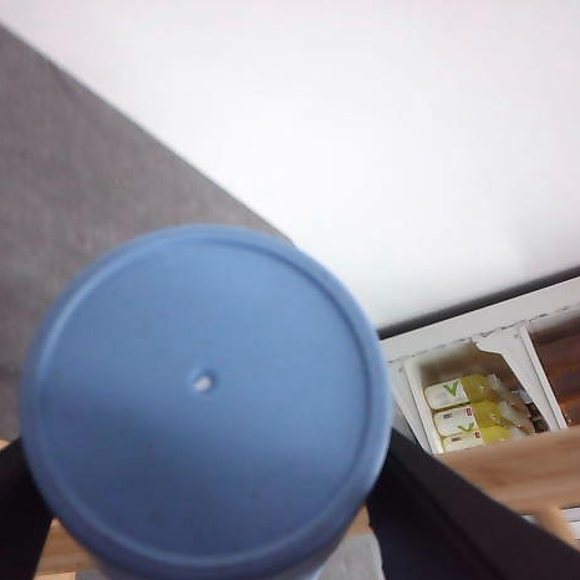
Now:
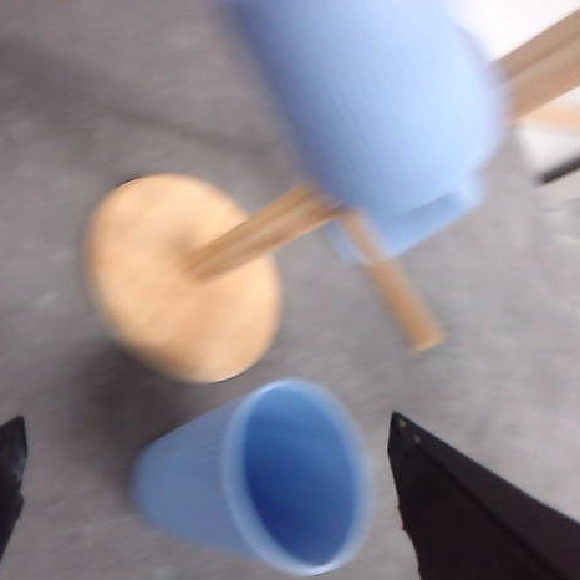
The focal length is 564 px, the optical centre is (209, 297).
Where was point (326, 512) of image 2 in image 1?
out of view
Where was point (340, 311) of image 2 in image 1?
hidden
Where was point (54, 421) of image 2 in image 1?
out of view
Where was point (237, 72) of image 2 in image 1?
hidden
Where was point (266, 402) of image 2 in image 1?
out of view
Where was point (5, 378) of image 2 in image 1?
out of view
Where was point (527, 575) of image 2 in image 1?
on the gripper
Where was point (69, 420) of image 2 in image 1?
out of view
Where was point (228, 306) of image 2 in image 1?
out of view
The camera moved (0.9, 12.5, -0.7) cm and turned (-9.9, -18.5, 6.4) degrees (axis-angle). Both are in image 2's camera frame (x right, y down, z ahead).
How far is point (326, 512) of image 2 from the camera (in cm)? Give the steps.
Same point in image 1: out of view, so can't triangulate
Estimated depth ≈ 28.3 cm
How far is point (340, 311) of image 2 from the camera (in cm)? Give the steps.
Same point in image 1: hidden, so can't triangulate
Estimated depth ≈ 49.2 cm
